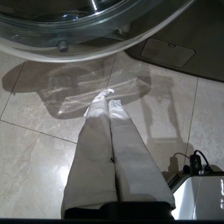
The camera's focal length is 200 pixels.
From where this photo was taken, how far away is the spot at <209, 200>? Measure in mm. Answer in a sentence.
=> The camera sees the spot at <209, 200> at a depth of 469 millimeters.
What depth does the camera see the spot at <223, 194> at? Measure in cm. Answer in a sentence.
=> Along the camera's viewing axis, the spot at <223, 194> is 47.7 centimeters out.
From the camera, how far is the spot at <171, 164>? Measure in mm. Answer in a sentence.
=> The camera is separated from the spot at <171, 164> by 742 millimeters.
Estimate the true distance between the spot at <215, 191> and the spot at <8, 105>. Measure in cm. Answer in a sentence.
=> A string stretched from the spot at <215, 191> to the spot at <8, 105> would measure 69.5 centimeters.
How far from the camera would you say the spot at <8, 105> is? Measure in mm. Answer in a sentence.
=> The spot at <8, 105> is at a depth of 721 millimeters.
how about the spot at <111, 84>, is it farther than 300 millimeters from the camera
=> yes
